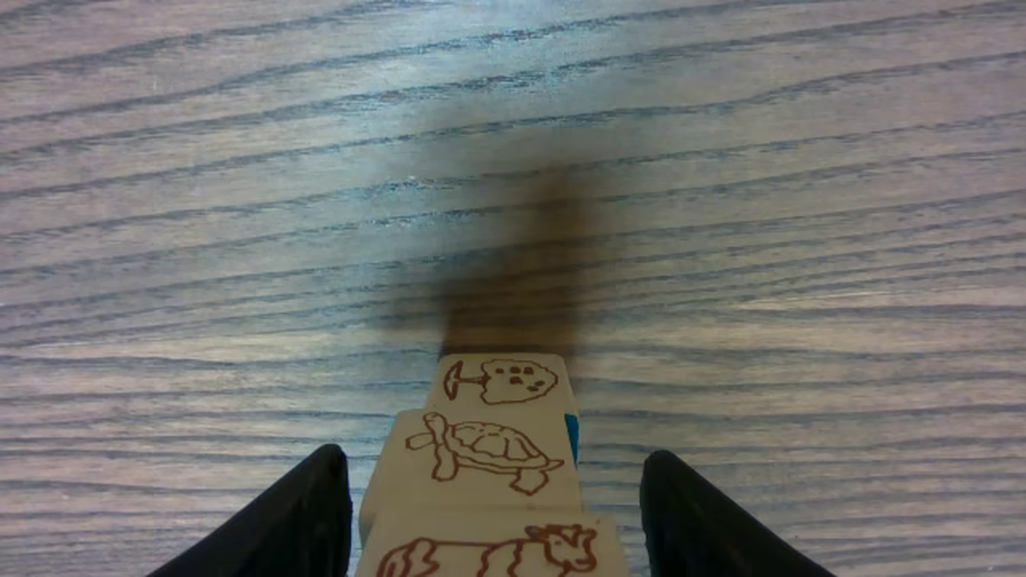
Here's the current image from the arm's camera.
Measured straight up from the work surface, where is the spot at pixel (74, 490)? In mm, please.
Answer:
Approx. 0 millimeters.
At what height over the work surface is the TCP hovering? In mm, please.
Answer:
Approx. 35 millimeters.
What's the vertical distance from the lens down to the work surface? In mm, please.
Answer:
Approx. 119 millimeters.
